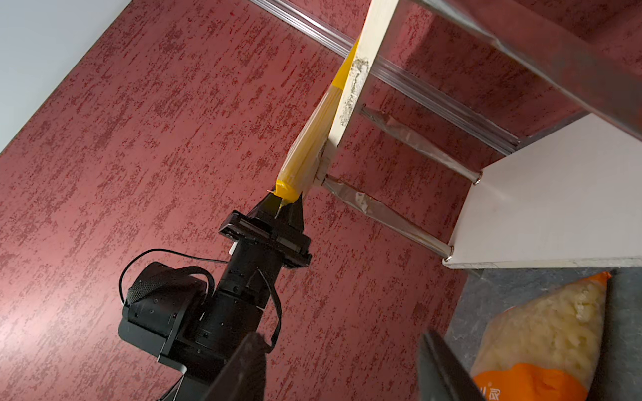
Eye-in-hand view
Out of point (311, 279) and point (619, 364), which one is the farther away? point (311, 279)
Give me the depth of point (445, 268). approx. 73.4 cm
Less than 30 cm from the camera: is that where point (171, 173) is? no
